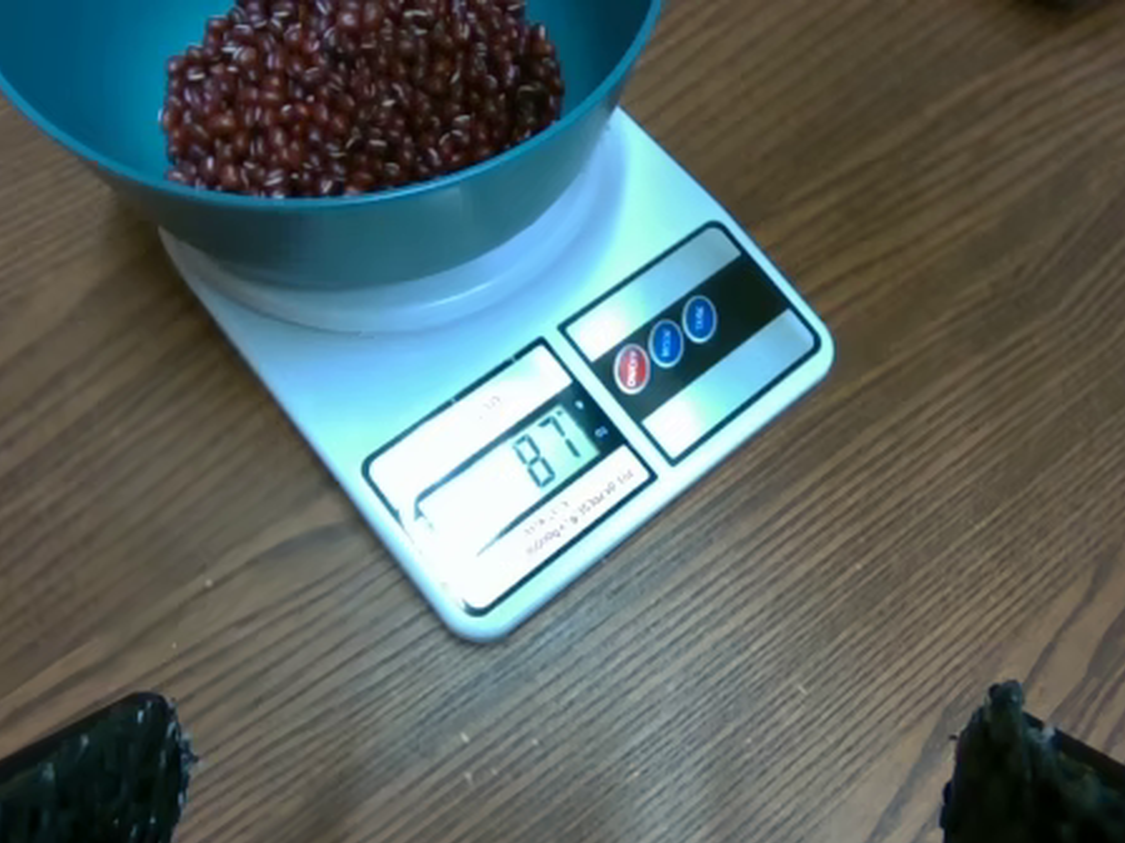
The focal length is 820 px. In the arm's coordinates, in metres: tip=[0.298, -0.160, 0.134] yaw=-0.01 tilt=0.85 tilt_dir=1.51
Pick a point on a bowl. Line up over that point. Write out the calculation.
Bowl: pixel (74, 53)
Where the gripper would land: (549, 768)
Error right in the picture ~ -0.132 m
Error up in the picture ~ 0.171 m
Picture right, in the arm's axes = (cos(yaw), sin(yaw)) = (cos(-0.01), sin(-0.01)) = (1.000, -0.010)
Picture up, in the arm's axes = (-sin(yaw), cos(yaw)) = (0.010, 1.000)
Move = error right * picture right + error up * picture up = -0.132 * (1.000, -0.010) + 0.171 * (0.010, 1.000) = (-0.130, 0.172) m
Target = tip + move = (0.298, -0.160) + (-0.130, 0.172) = (0.168, 0.012) m
Distance to move = sqrt((-0.130)**2 + 0.172**2) = 0.216 m
Lined up before moving (within 0.02 m)? 0.216 >= 0.02, so no
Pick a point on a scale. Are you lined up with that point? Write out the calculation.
Scale: pixel (516, 392)
Where the gripper would land: (549, 768)
Error right in the picture ~ -0.013 m
Error up in the picture ~ 0.104 m
Picture right, in the arm's axes = (cos(yaw), sin(yaw)) = (cos(-0.01), sin(-0.01)) = (1.000, -0.010)
Picture up, in the arm's axes = (-sin(yaw), cos(yaw)) = (0.010, 1.000)
Move = error right * picture right + error up * picture up = -0.013 * (1.000, -0.010) + 0.104 * (0.010, 1.000) = (-0.012, 0.104) m
Target = tip + move = (0.298, -0.160) + (-0.012, 0.104) = (0.286, -0.056) m
Distance to move = sqrt((-0.012)**2 + 0.104**2) = 0.105 m
Lined up (within 0.02 m)? 0.105 >= 0.02, so no
